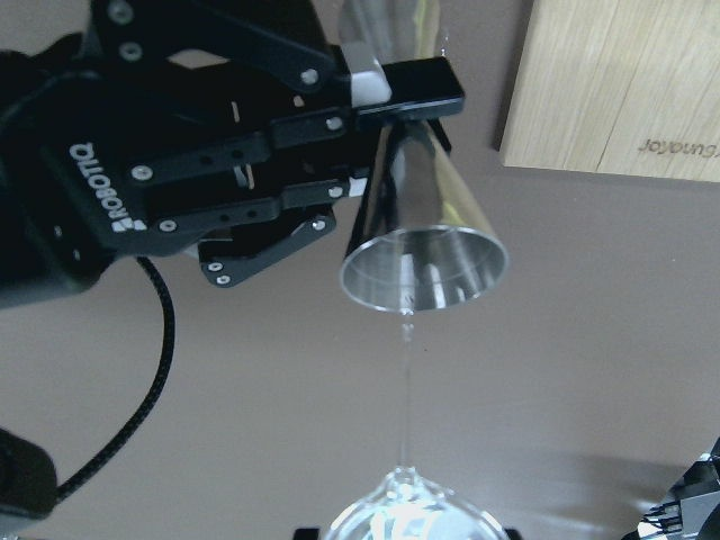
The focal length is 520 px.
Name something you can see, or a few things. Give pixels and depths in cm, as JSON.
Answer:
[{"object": "metal jigger", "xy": [426, 253], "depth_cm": 16.8}, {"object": "thin stream", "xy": [407, 394], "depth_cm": 59.1}]

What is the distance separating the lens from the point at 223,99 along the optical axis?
152 mm

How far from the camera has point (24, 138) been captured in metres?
0.133

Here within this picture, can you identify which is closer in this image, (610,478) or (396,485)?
(396,485)

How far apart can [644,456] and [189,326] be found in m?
0.558

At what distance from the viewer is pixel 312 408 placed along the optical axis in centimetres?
63.3

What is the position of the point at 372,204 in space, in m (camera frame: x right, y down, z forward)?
(0.003, -0.018, 0.144)

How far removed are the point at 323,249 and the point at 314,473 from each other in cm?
44.4

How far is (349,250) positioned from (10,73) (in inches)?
3.83

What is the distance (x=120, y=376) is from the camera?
2.046 ft

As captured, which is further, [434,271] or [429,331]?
[429,331]

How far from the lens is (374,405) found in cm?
61.5

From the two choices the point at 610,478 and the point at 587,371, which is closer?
the point at 587,371

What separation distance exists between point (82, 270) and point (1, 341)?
21.80 inches

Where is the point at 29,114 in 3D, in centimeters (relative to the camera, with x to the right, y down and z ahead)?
(-8.3, -3.9, 13.0)

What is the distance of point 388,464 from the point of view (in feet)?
2.349

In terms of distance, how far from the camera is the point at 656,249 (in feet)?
1.356

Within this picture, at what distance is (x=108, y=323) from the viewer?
1.813 ft
